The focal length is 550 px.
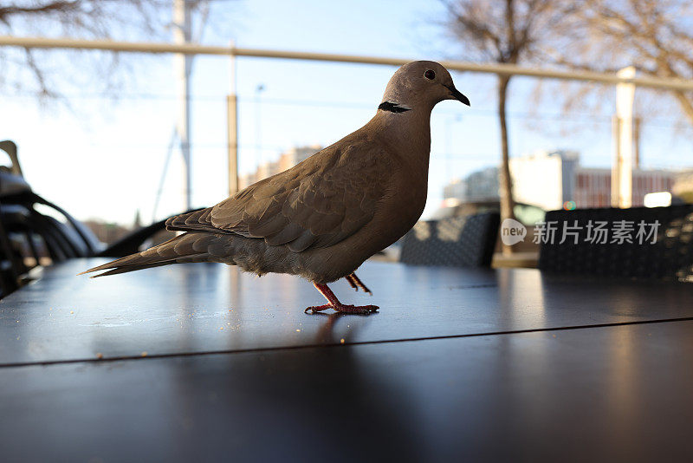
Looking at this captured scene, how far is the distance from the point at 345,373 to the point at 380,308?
336 mm

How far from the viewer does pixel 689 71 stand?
6.83 meters

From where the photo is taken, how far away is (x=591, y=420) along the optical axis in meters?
0.31

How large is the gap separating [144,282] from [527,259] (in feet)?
13.3

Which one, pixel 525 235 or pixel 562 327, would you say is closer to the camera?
pixel 562 327

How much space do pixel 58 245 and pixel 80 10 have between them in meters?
5.58

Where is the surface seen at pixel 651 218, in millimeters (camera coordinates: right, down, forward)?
(719, -32, 1288)

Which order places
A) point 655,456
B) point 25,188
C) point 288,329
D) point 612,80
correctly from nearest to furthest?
point 655,456, point 288,329, point 25,188, point 612,80

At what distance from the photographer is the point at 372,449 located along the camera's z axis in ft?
0.89

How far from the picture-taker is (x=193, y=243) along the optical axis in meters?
0.70

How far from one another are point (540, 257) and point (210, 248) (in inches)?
45.3

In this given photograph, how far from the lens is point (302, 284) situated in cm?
109

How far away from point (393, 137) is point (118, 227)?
4.32 m

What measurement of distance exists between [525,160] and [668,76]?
2428mm

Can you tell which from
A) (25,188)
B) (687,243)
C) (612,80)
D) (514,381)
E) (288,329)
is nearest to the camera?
(514,381)

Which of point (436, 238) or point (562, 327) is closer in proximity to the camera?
point (562, 327)

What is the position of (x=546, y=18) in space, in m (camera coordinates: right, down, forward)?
(2.51, -2.68, 6.89)

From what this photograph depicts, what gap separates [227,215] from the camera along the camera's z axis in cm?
69

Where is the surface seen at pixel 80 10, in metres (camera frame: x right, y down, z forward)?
(-3.27, -2.72, 6.75)

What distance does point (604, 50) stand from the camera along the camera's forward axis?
23.3 ft

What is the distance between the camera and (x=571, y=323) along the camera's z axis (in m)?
0.60

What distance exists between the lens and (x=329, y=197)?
0.68 metres
